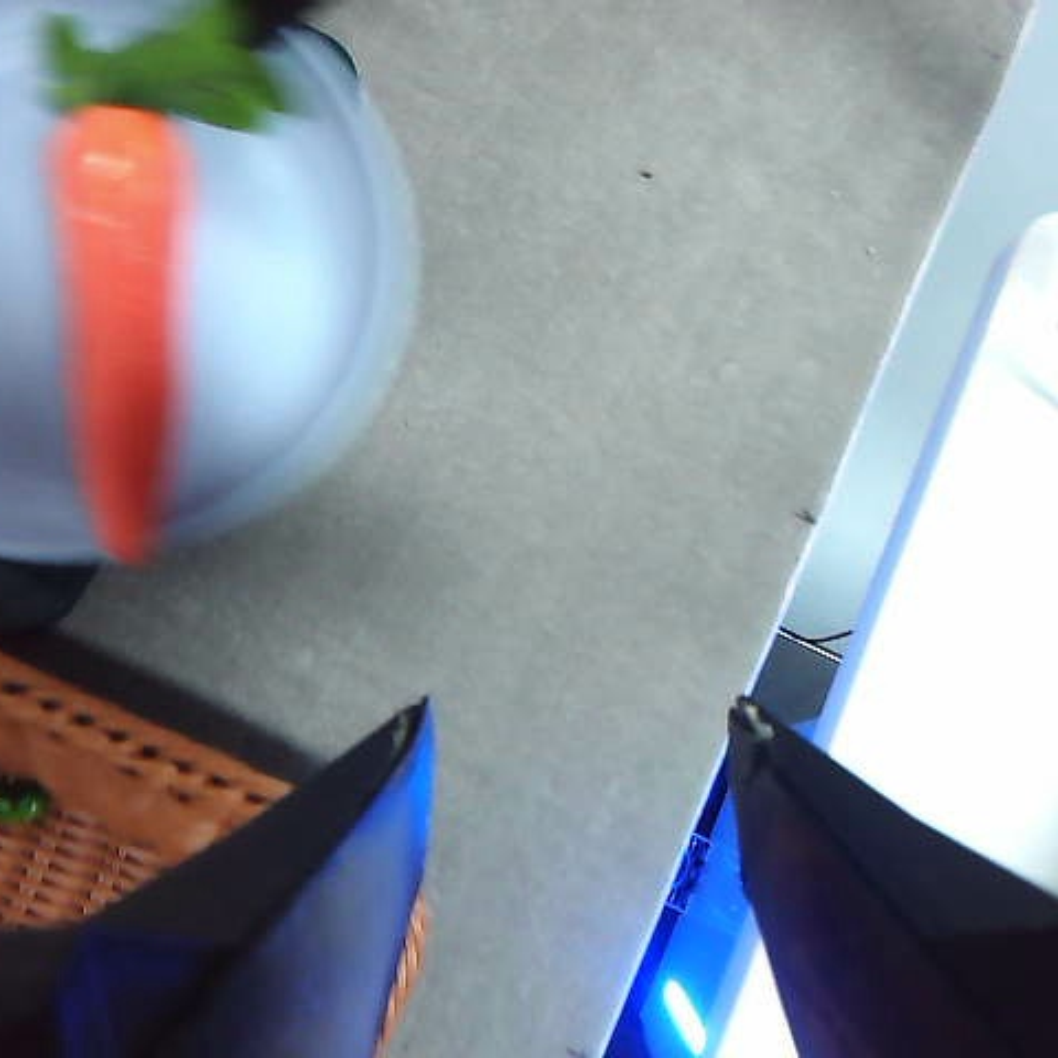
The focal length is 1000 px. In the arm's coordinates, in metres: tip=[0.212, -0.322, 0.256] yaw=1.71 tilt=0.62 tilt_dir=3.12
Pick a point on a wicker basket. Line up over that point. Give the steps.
Wicker basket: pixel (142, 794)
Spot straight below the gripper: (511, 767)
Gap right in the picture ≈ -0.113 m
Gap up in the picture ≈ -0.008 m
Picture right, in the arm's axes = (cos(yaw), sin(yaw)) = (cos(1.71), sin(1.71)) = (-0.139, 0.990)
Picture up, in the arm's axes = (-sin(yaw), cos(yaw)) = (-0.990, -0.139)
Move = gap right × picture right + gap up × picture up = -0.113 × (-0.139, 0.990) + (-0.008) × (-0.990, -0.139) = (0.024, -0.111) m
Target = tip + move = (0.212, -0.322) + (0.024, -0.111) = (0.236, -0.433) m
Distance to move = √(0.024² + (-0.111)²) = 0.114 m
Lined up before the move (within 0.02 m)? 0.114 ≥ 0.02, so no
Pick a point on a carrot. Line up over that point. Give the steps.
Carrot: pixel (122, 170)
Spot straight below the gripper: (511, 767)
Gap right in the picture ≈ -0.112 m
Gap up in the picture ≈ 0.158 m
Picture right, in the arm's axes = (cos(yaw), sin(yaw)) = (cos(1.71), sin(1.71)) = (-0.139, 0.990)
Picture up, in the arm's axes = (-sin(yaw), cos(yaw)) = (-0.990, -0.139)
Move = gap right × picture right + gap up × picture up = -0.112 × (-0.139, 0.990) + 0.158 × (-0.990, -0.139) = (-0.141, -0.133) m
Target = tip + move = (0.212, -0.322) + (-0.141, -0.133) = (0.071, -0.455) m
Distance to move = √((-0.141)² + (-0.133)²) = 0.194 m
Lined up before the move (within 0.02 m)? 0.194 ≥ 0.02, so no
